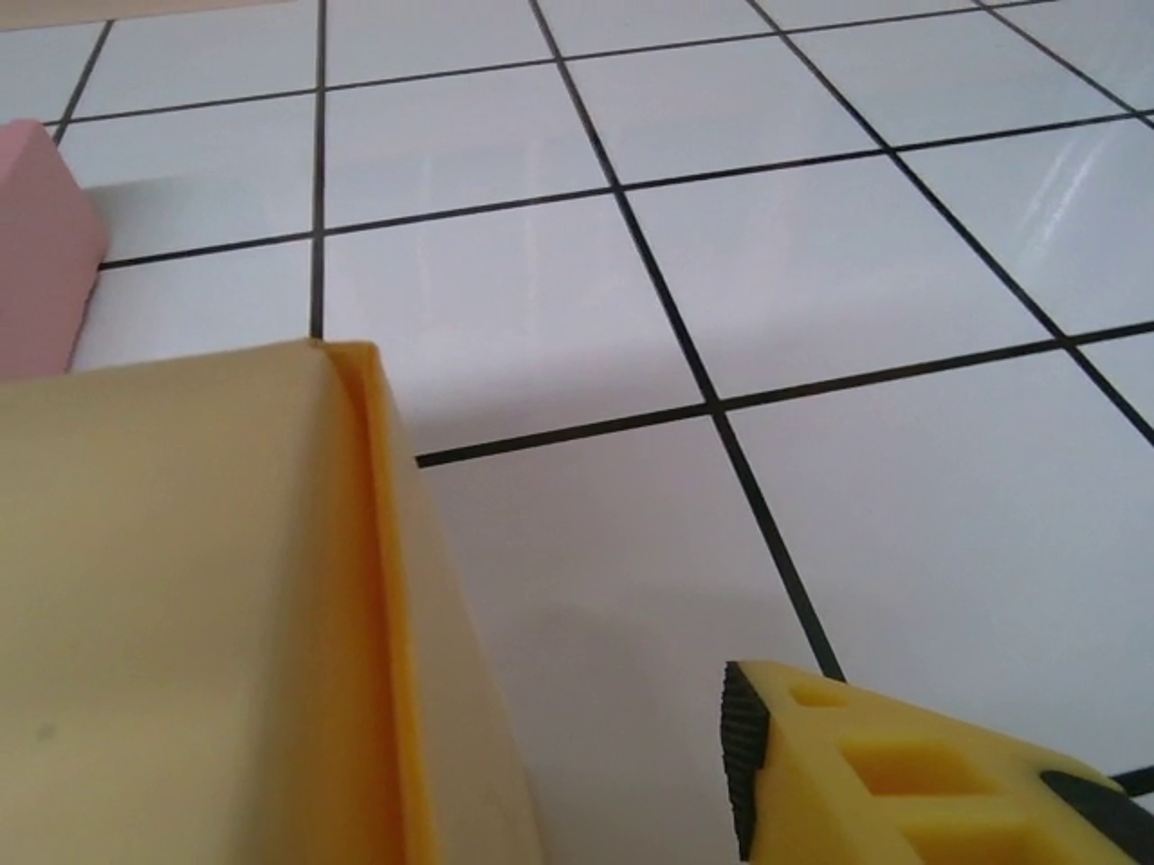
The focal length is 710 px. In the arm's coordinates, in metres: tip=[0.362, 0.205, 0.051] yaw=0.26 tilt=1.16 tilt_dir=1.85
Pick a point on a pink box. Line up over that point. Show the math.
Pink box: at (54, 242)
Spot straight below the gripper: (601, 789)
Gap right in the image ~ -0.147 m
Gap up in the image ~ 0.134 m
Image right, in the arm's axes = (cos(yaw), sin(yaw)) = (cos(0.26), sin(0.26)) = (0.966, 0.257)
Image up, in the arm's axes = (-sin(yaw), cos(yaw)) = (-0.257, 0.966)
Move = gap right * image right + gap up * image up = -0.147 * (0.966, 0.257) + 0.134 * (-0.257, 0.966) = (-0.176, 0.092) m
Goal = tip + move = (0.362, 0.205) + (-0.176, 0.092) = (0.186, 0.297) m
Distance to move = sqrt((-0.176)**2 + 0.092**2) = 0.199 m
Lined up before moving (within 0.02 m)? 0.199 >= 0.02, so no
